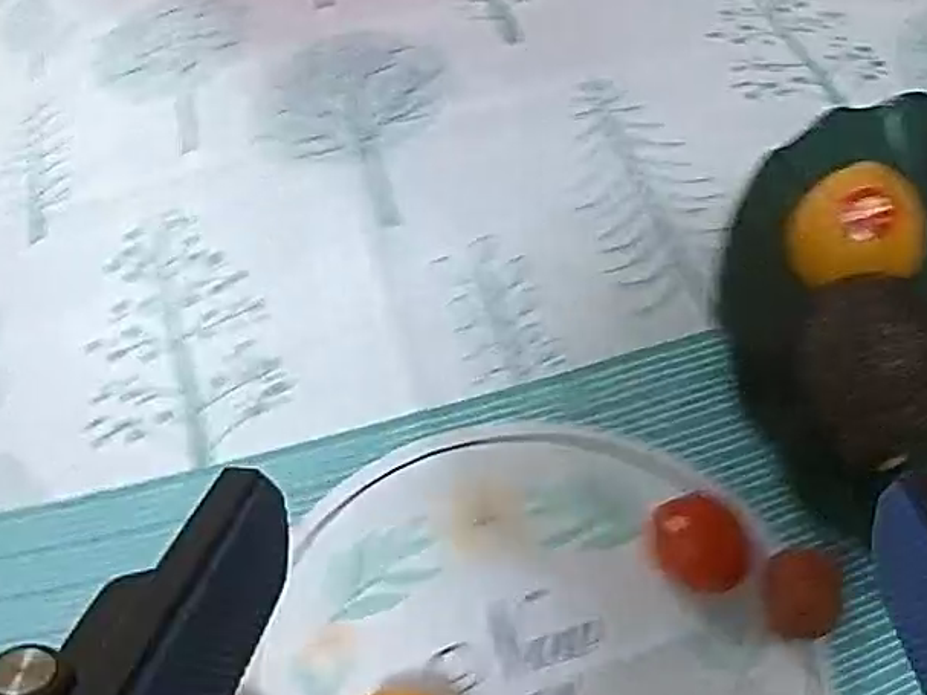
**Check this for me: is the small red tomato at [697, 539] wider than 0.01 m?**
yes

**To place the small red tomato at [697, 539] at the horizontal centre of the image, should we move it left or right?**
left

